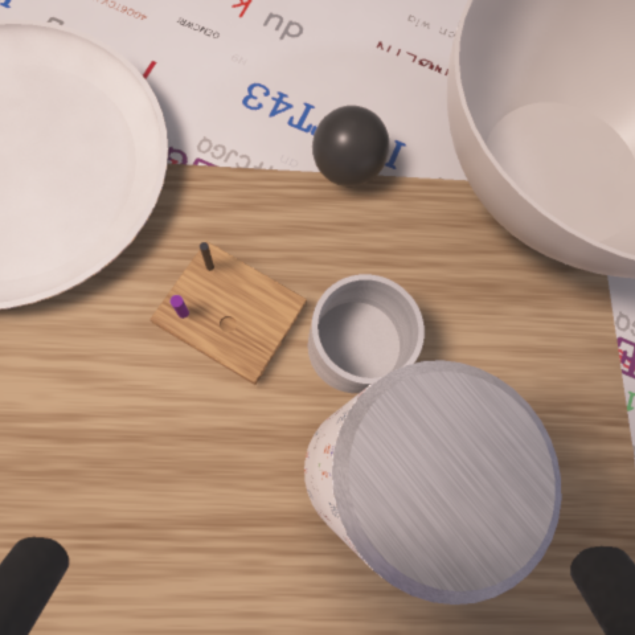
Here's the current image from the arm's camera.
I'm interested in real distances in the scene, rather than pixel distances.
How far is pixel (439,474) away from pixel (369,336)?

roughly 13 centimetres

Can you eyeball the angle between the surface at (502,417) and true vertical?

roughly 90°

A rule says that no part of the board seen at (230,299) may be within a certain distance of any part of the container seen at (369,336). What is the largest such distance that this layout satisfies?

roughly 1 centimetre

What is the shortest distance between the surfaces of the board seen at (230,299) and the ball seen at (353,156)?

roughly 6 centimetres

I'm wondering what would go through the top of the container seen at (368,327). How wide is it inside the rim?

roughly 5 centimetres

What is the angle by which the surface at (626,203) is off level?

roughly 0°

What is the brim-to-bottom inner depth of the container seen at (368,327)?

roughly 3 centimetres

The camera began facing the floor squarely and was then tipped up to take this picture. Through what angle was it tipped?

roughly 17°

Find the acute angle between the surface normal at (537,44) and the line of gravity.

roughly 54°

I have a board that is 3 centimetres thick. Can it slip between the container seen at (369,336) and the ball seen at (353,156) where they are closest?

yep

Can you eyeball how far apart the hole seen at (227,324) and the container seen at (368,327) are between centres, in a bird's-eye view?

roughly 7 centimetres

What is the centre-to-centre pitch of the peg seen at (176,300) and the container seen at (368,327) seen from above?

roughly 9 centimetres

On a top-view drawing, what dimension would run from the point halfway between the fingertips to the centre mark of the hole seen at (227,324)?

roughly 9 centimetres

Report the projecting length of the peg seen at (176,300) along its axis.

roughly 2 centimetres

